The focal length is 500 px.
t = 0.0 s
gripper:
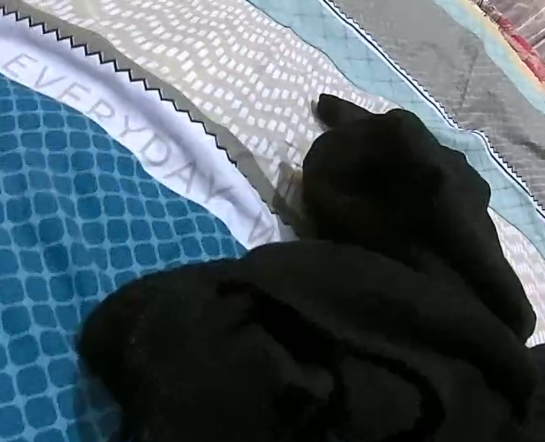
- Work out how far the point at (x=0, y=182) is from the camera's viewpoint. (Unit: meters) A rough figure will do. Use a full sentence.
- The scene depth at the point at (x=0, y=182) is 0.16m.
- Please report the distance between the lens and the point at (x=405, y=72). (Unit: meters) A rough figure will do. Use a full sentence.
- In camera coordinates, the point at (x=405, y=72) has a depth of 0.54m.
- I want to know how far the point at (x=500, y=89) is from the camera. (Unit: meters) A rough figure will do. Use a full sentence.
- The z-distance from the camera to the point at (x=500, y=89) is 0.63m.
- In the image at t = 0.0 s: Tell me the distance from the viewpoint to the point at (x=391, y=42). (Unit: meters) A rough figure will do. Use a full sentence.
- The point at (x=391, y=42) appears at a camera distance of 0.54m.
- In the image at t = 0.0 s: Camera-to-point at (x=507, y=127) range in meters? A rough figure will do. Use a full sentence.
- The point at (x=507, y=127) has a depth from the camera of 0.61m.
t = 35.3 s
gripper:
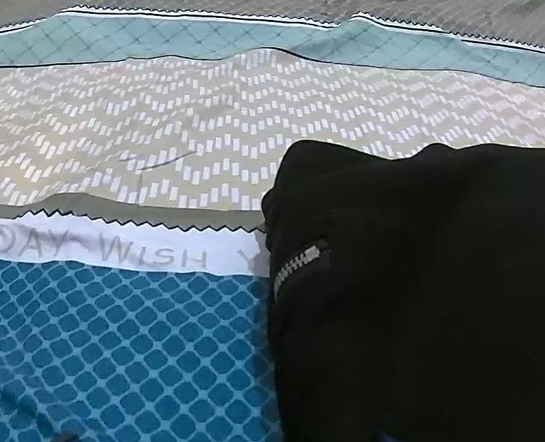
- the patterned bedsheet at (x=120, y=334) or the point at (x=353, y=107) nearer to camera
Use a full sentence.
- In this photo, of the patterned bedsheet at (x=120, y=334) and the point at (x=353, y=107), the one closer to the camera is the patterned bedsheet at (x=120, y=334).
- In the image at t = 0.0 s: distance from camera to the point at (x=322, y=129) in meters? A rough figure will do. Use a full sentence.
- The range from the camera to the point at (x=322, y=129) is 0.34m.
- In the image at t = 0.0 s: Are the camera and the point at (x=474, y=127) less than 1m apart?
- Yep.
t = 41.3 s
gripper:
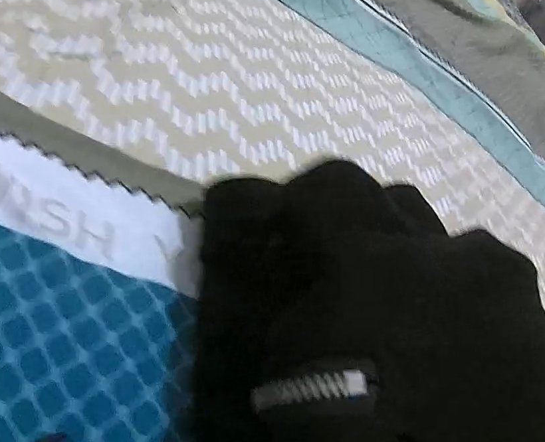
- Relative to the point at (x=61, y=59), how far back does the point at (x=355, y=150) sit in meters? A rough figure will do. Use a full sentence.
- From the viewpoint, the point at (x=355, y=150) is farther than the point at (x=61, y=59) by approximately 0.14m.
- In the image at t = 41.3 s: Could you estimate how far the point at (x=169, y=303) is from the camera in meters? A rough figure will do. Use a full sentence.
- In camera coordinates, the point at (x=169, y=303) has a depth of 0.17m.
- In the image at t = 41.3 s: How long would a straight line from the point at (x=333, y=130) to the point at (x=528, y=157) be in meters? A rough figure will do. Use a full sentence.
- Between the point at (x=333, y=130) and the point at (x=528, y=157), the distance is 0.44m.
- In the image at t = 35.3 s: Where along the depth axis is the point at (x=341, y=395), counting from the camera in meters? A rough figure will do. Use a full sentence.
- The photo places the point at (x=341, y=395) at a depth of 0.15m.
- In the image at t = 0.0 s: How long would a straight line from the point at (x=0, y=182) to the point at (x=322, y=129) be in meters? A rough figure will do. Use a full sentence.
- The distance separating the point at (x=0, y=182) and the point at (x=322, y=129) is roughly 0.23m.
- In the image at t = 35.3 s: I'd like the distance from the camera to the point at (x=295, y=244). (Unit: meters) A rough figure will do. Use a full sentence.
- The point at (x=295, y=244) has a depth from the camera of 0.19m.
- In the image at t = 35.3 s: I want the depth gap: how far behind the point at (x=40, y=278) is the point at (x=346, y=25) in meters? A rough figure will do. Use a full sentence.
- Relative to the camera, the point at (x=346, y=25) is deeper than the point at (x=40, y=278) by 0.28m.
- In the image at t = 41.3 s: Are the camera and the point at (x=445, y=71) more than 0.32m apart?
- Yep.
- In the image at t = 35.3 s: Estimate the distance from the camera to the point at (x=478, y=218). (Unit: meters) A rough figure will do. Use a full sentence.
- The photo places the point at (x=478, y=218) at a depth of 0.21m.
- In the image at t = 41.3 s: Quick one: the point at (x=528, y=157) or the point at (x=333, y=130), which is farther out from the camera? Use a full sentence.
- Of the point at (x=333, y=130) and the point at (x=528, y=157), the one sitting further away is the point at (x=528, y=157).
